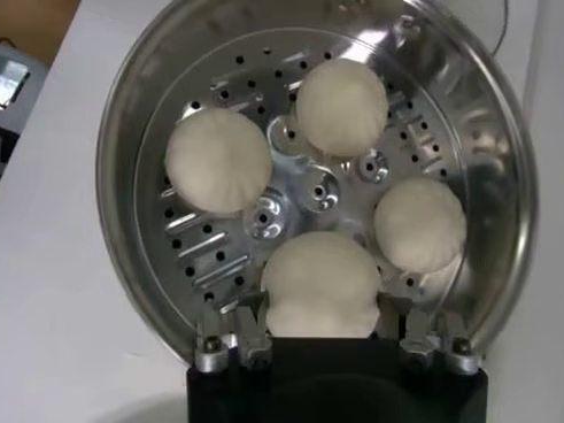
Locate the basket floor with one point. (x=308, y=194)
So how far away from us is the spot at (x=59, y=327) in this picture? Give it in inches. Just the number. 15.7
